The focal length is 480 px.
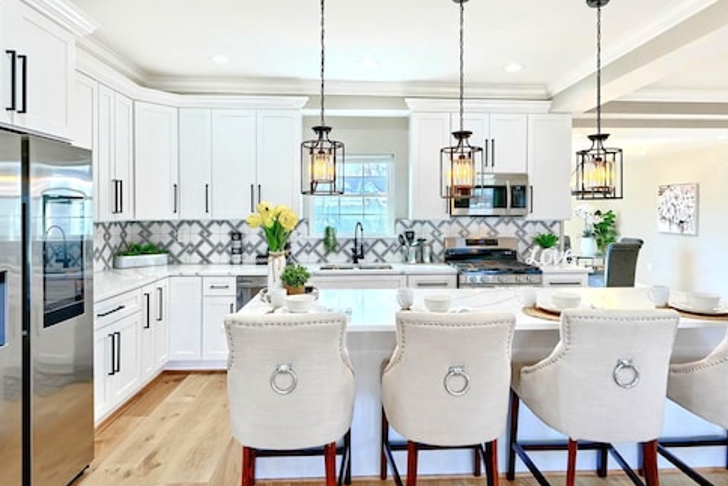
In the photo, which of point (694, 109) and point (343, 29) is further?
point (694, 109)

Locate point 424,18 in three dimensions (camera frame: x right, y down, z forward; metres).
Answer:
(0.40, -1.47, 3.05)

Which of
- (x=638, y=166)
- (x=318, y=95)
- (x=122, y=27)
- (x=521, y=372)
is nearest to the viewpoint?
(x=521, y=372)

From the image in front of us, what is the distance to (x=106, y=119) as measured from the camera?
3.63m

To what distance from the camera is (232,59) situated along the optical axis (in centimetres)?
392

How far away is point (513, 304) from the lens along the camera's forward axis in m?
2.73

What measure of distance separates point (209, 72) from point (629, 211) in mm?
8904

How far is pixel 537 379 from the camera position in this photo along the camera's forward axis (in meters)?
2.11

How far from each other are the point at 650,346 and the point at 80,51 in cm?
380

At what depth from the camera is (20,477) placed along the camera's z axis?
213 centimetres

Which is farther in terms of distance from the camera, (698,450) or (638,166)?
(638,166)

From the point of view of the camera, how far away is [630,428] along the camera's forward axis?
6.47 feet

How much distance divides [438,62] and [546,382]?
2845mm

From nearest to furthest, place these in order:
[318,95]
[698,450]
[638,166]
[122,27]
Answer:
[698,450], [122,27], [318,95], [638,166]

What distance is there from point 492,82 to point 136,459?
420 cm

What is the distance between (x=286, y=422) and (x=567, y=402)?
113cm

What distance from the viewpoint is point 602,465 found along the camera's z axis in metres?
2.68

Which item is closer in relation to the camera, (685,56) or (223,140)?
(685,56)

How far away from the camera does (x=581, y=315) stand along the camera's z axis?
1.90m

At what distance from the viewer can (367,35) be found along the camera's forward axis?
3.34 m

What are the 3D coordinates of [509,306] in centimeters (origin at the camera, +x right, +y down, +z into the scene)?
(80, 34, 269)

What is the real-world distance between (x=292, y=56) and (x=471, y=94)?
6.19 ft

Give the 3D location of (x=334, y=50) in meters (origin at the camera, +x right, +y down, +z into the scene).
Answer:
(-0.23, -1.50, 3.65)
